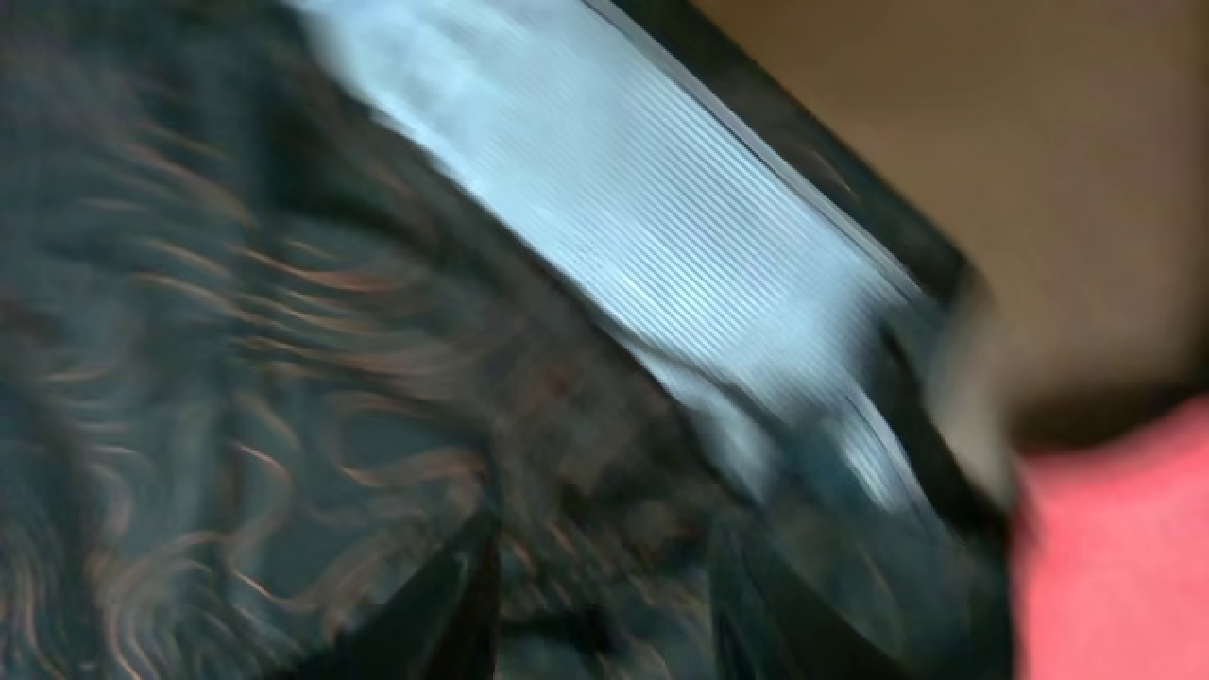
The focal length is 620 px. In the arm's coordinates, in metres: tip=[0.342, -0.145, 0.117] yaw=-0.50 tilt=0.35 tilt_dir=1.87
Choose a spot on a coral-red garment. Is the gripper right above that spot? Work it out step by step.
Coral-red garment: pixel (1109, 565)
Spot straight below the gripper: (692, 371)
Offset right in the image ≈ 0.123 m
Offset up in the image ≈ -0.043 m
Image right, in the arm's axes = (cos(yaw), sin(yaw)) = (cos(-0.50), sin(-0.50)) = (0.878, -0.479)
Image up, in the arm's axes = (-sin(yaw), cos(yaw)) = (0.479, 0.878)
Move = offset right * image right + offset up * image up = 0.123 * (0.878, -0.479) + (-0.043) * (0.479, 0.878) = (0.087, -0.097) m
New position = tip + move = (0.342, -0.145) + (0.087, -0.097) = (0.429, -0.242) m
Length of the move = sqrt(0.087^2 + (-0.097)^2) = 0.130 m
Lined up (within 0.02 m)? 0.130 >= 0.02, so no
